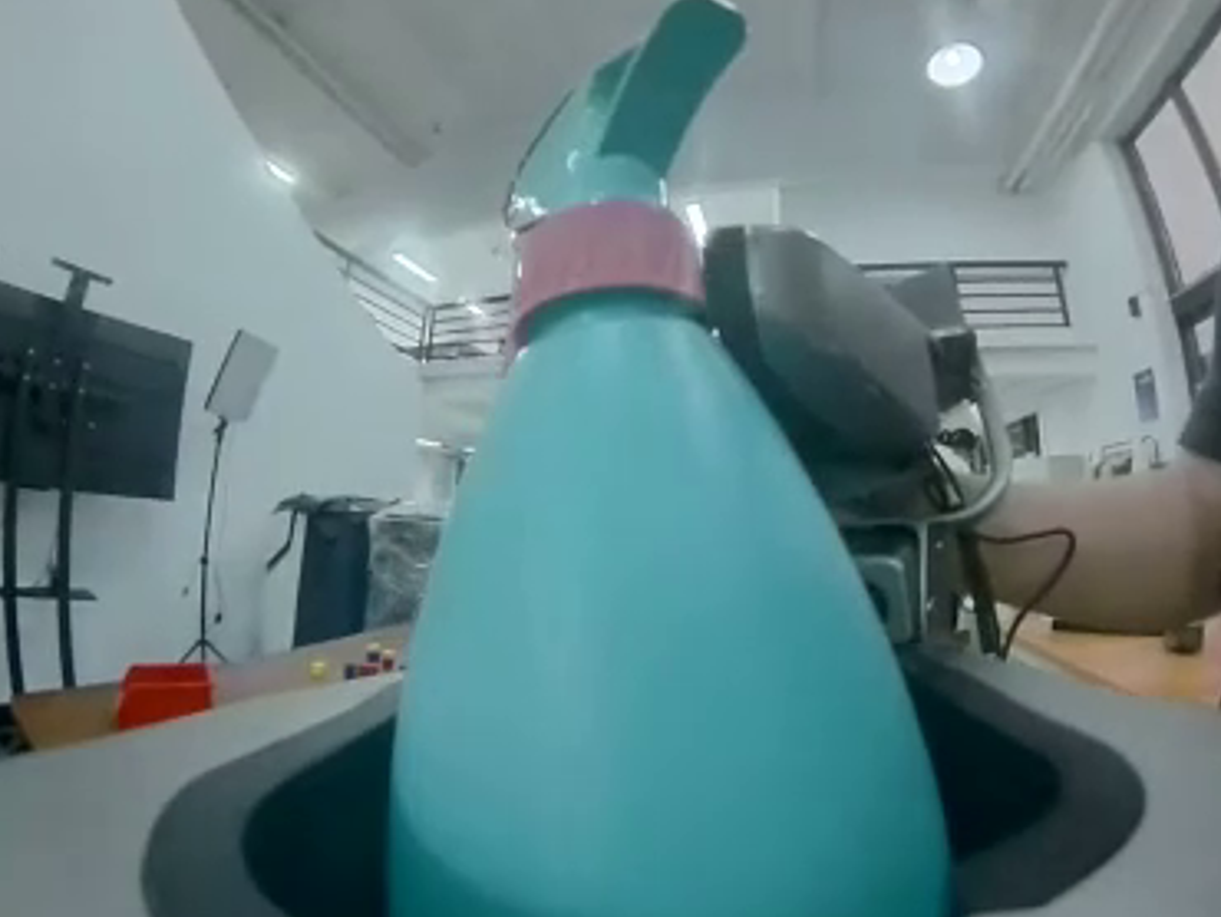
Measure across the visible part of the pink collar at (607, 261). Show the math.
Actual size ~ 2.9 cm
Edge pixels: (517, 284), (694, 240)
Size in pixels = sqrt((694 - 517)**2 + (284 - 240)**2) = 182 px
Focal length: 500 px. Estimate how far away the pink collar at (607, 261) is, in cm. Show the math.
Distance from the camera = focal length * actual size / size in pixels = 500 * 2.9 / 182 = 8.0 cm
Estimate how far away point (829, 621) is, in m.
0.052
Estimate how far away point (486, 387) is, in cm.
431.0
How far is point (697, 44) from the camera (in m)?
0.080
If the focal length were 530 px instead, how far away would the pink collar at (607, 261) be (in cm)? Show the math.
Distance from the camera = focal length * actual size / size in pixels = 530 * 2.9 / 182 = 8.4 cm
